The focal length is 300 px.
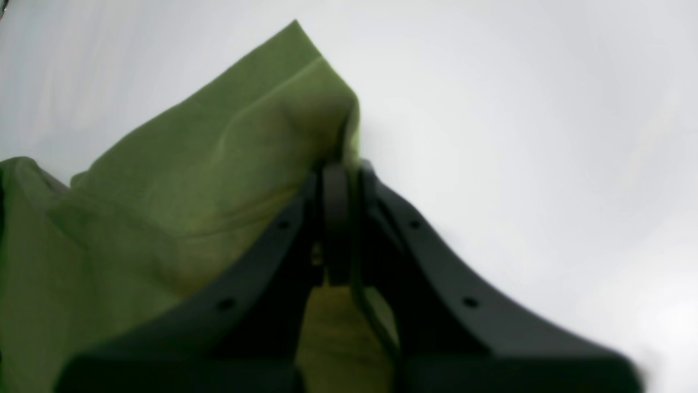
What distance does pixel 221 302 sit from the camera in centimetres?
5.8

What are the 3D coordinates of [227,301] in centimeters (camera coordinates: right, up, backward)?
(-2.4, -2.1, -5.9)

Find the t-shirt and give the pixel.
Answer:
[191,164]

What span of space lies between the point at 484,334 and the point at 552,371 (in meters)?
0.013

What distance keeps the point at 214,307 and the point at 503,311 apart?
0.054 meters

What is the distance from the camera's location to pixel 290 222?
8.2 cm

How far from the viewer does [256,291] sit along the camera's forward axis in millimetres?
61

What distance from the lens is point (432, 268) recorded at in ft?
0.216

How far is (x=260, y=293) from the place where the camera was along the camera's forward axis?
61 millimetres

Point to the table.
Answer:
(518, 136)

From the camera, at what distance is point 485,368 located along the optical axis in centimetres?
3.9

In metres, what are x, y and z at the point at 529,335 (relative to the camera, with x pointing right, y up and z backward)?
(0.030, -0.023, -0.049)

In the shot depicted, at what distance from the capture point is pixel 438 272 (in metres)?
0.064

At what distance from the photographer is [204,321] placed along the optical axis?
54 mm
